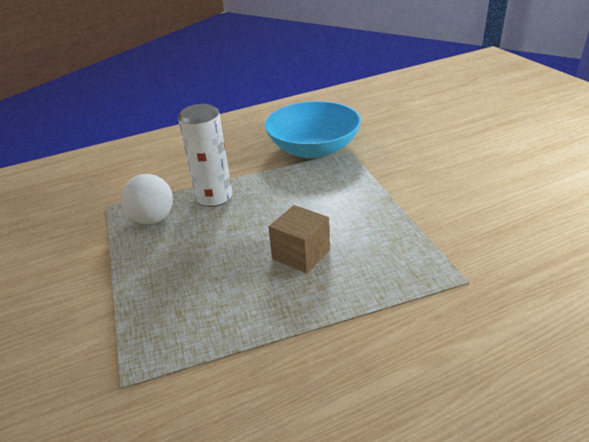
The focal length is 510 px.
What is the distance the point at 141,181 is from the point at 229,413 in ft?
1.097

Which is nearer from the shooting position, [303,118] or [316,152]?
[316,152]

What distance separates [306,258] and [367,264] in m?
0.075

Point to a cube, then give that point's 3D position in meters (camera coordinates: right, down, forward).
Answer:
(300, 238), at (0.006, 0.019, 0.573)

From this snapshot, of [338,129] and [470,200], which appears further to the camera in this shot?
[338,129]

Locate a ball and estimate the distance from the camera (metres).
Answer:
[146, 199], 0.658 metres

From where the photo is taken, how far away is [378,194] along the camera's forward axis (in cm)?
72.5

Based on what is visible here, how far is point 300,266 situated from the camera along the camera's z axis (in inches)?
23.61

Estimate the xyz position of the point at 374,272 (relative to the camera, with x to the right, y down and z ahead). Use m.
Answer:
(0.092, 0.060, 0.595)

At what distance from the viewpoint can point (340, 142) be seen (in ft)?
2.534

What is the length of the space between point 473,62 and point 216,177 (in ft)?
2.308

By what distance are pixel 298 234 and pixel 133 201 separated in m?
0.228

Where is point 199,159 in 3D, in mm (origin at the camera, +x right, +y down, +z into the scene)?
(-125, -80, 677)

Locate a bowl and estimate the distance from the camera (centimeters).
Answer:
[313,127], 88.1 centimeters

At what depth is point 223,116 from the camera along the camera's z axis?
0.972m

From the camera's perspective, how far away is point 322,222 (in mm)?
594

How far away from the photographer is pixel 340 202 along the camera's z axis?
714 mm

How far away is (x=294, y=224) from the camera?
1.949 feet

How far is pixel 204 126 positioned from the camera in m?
0.650

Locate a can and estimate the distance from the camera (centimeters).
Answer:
[206, 154], 67.2 centimeters

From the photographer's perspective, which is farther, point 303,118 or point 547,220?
point 303,118
